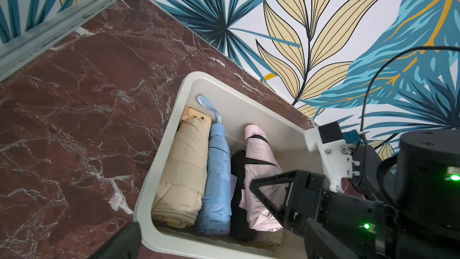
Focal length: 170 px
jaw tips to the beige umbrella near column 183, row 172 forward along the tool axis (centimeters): 11.6
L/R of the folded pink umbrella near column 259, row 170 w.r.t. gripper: right
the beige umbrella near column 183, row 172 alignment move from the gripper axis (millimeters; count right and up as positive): -50, -59
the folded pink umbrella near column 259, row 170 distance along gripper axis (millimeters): 158
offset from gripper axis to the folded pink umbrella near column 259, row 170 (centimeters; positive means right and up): 6.2, -8.8
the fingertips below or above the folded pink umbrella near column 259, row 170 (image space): below
